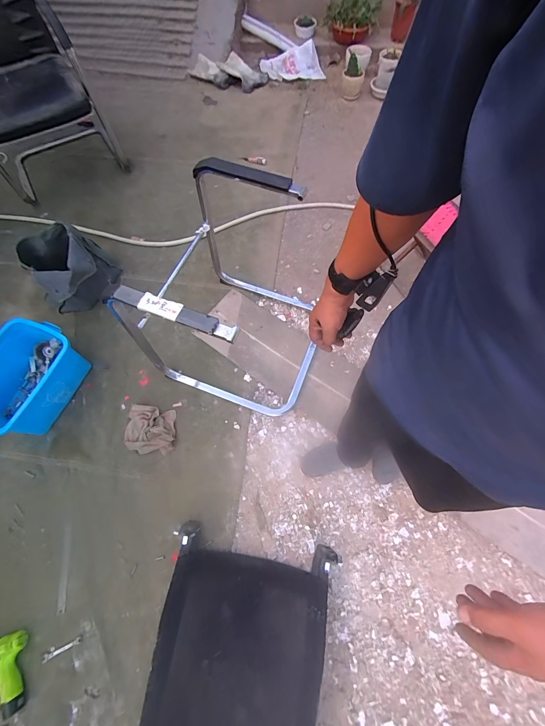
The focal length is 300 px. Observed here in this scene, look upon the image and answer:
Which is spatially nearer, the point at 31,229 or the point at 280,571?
the point at 280,571

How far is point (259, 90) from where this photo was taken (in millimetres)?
1862

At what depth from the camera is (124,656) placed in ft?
2.874

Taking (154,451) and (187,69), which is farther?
(187,69)

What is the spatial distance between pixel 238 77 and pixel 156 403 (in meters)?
2.104

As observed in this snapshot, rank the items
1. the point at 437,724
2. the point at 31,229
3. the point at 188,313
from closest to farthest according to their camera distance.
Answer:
the point at 188,313
the point at 437,724
the point at 31,229

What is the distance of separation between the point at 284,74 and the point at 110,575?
273.0 cm

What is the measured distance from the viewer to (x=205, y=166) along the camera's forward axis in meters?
0.867

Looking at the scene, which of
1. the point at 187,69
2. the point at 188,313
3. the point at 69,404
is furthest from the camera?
the point at 187,69

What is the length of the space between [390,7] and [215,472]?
9.334 ft

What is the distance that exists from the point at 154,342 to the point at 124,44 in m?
2.145

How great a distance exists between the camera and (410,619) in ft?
3.042

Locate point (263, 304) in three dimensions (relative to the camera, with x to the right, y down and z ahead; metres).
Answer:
(-0.043, -0.267, 1.362)

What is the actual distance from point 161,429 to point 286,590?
67.6 centimetres

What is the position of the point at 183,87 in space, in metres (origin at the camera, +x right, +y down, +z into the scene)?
(-0.569, -1.754, 1.911)

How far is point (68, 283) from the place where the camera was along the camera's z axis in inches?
45.57

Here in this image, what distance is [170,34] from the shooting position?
6.152 feet

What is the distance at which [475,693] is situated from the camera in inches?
33.71

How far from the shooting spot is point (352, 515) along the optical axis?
1.045 metres

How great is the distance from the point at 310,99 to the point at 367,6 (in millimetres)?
646

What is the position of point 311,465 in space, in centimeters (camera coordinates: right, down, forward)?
(14.5, 37.7, 110.6)

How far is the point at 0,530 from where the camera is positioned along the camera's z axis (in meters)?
1.001

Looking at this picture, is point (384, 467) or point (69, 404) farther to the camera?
point (69, 404)
